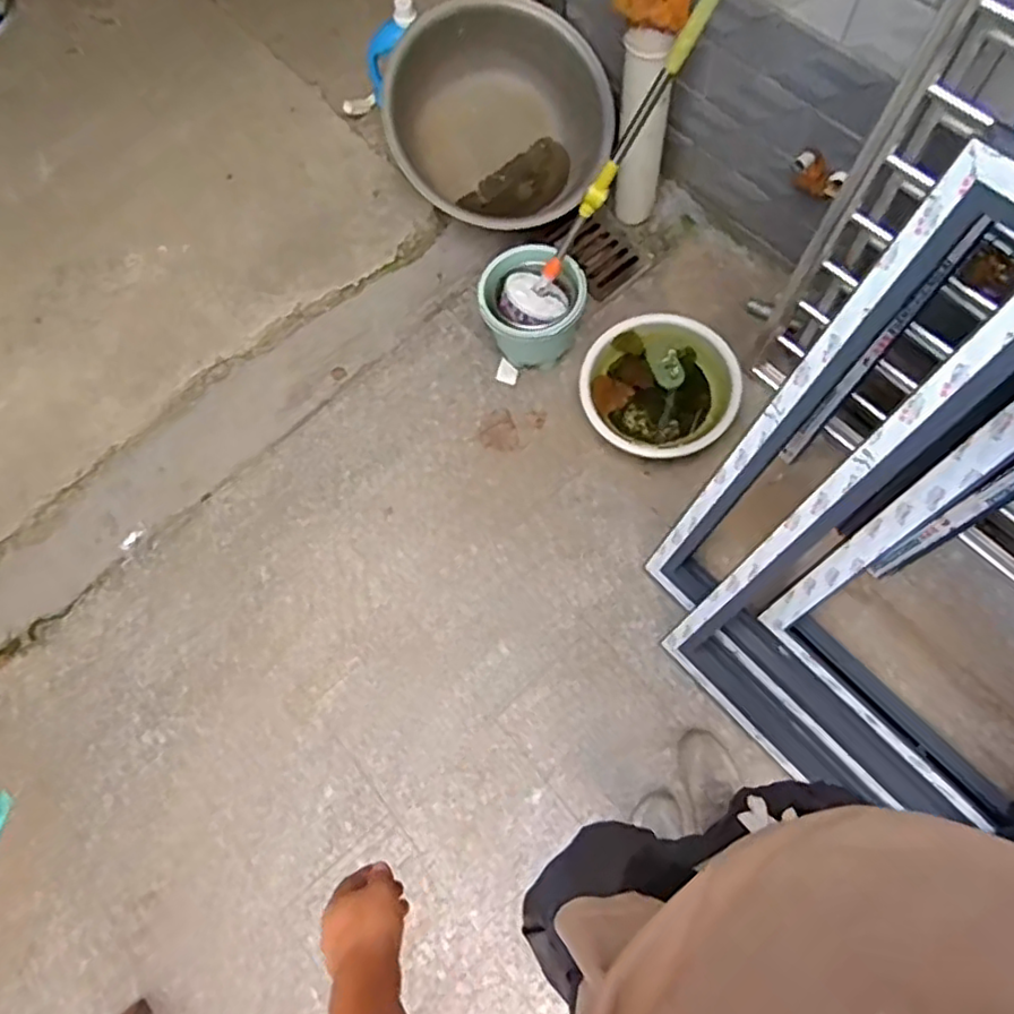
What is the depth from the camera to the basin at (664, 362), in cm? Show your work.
Opposite edges: (578, 386), (742, 386)
True size parallel to the image plane ~ 38.8 cm
Size in the image = 742 - 578 = 164 px
Focal length ~ 690 px
Distance = focal length * true size / size in the image = 690 * 38.8 / 164 = 163.2 cm
